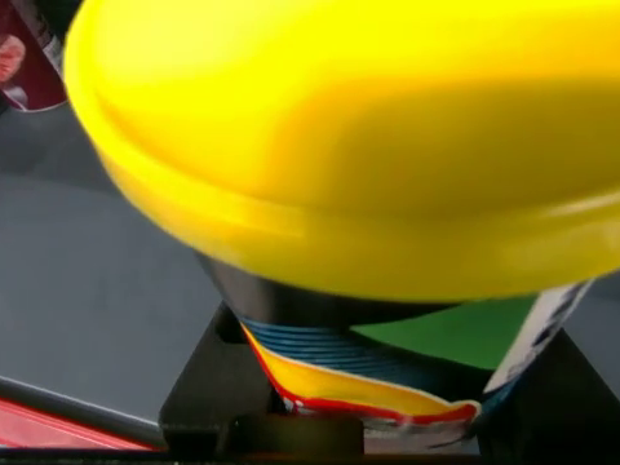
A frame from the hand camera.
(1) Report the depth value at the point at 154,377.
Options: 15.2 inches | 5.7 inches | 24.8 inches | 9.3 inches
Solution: 9.3 inches
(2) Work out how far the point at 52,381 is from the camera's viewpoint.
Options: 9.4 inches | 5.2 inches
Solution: 9.4 inches
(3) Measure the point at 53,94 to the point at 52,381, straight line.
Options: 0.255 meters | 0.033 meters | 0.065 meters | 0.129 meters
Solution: 0.255 meters
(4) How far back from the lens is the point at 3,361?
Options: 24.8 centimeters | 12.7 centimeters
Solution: 24.8 centimeters
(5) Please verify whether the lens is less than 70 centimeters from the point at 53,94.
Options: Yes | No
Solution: Yes
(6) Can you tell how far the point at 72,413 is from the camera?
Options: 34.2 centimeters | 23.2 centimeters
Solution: 23.2 centimeters
